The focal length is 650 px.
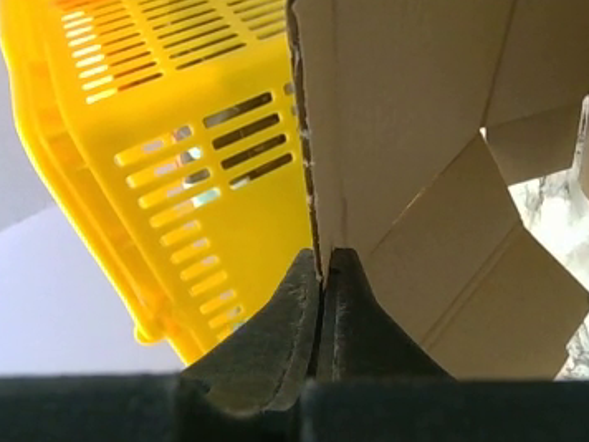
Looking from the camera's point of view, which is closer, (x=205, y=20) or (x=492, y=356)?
(x=492, y=356)

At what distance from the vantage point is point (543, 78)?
215mm

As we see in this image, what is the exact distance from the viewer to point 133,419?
35 mm

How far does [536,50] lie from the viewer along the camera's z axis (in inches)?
7.70

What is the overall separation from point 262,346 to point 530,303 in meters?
0.20

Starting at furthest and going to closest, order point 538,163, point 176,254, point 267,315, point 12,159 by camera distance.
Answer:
1. point 12,159
2. point 176,254
3. point 538,163
4. point 267,315

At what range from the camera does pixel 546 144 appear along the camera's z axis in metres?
0.27

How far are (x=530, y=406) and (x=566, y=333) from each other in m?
0.27

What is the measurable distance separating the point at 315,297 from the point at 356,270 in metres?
0.02

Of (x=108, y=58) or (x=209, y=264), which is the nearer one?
(x=108, y=58)

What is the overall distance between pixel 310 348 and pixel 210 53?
0.30 meters

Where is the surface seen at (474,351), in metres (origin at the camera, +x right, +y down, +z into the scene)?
(0.068, 0.049, 0.245)

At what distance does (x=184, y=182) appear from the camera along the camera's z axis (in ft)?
1.24

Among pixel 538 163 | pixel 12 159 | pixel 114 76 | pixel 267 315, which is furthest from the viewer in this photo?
pixel 12 159

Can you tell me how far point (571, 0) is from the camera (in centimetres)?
18.6

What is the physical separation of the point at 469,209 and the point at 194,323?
9.27 inches

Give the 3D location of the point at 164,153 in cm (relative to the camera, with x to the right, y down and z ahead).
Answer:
(-6.9, -3.7, 35.5)

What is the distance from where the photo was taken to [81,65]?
1.208 feet

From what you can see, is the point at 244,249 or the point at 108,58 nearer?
the point at 108,58

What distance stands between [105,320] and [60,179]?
56.7 cm

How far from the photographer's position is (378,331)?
0.10 m

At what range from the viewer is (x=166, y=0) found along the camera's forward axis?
1.425ft

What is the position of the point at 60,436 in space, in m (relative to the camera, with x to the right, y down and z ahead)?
(-0.012, 0.011, 0.034)
